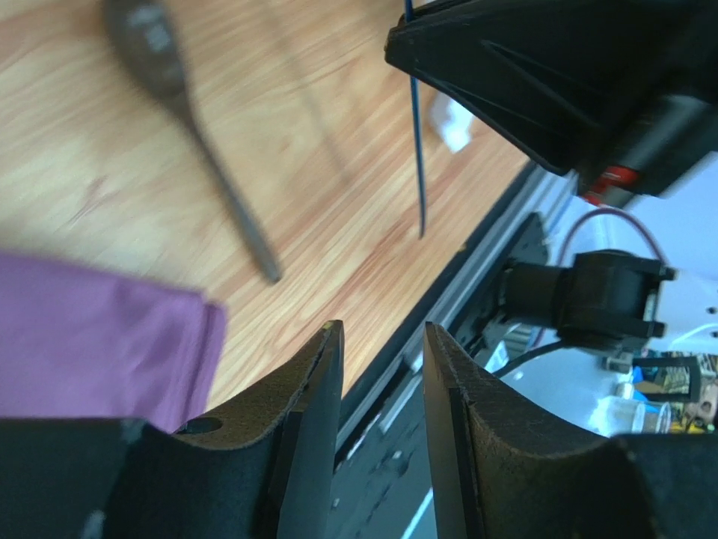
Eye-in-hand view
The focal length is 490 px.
From this vantage point, how far off is point (378, 163) in cm? A rough figure will do. Number only.
35
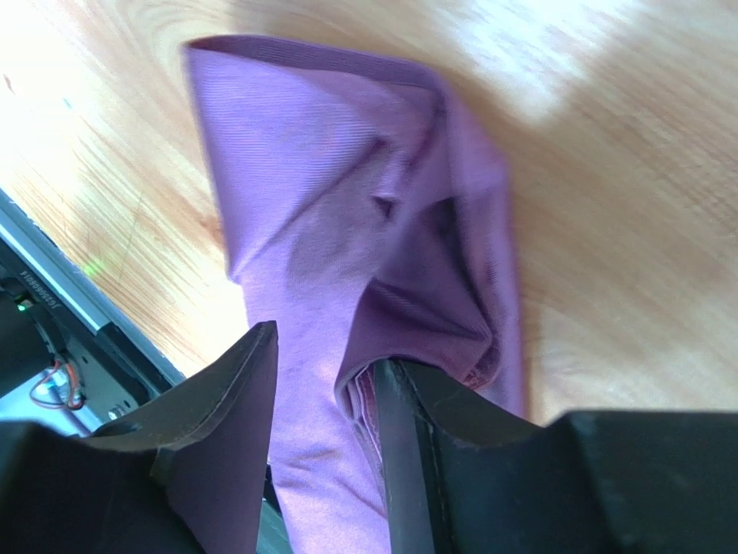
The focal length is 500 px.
From this vantage point, how far off is point (712, 350) in cm? A rough figure will do. Number only.
12
